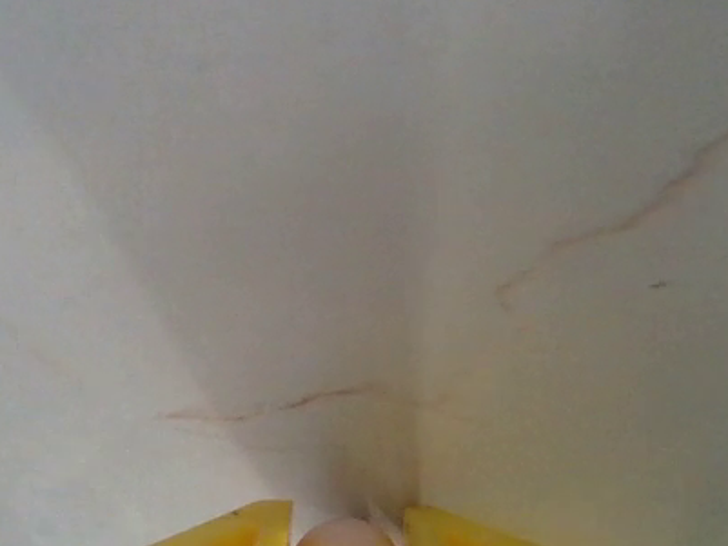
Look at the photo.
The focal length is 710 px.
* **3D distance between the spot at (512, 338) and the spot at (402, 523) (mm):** 35
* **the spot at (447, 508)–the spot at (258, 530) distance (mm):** 24
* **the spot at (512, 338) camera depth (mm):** 73
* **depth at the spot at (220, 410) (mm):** 96
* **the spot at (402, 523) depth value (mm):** 94
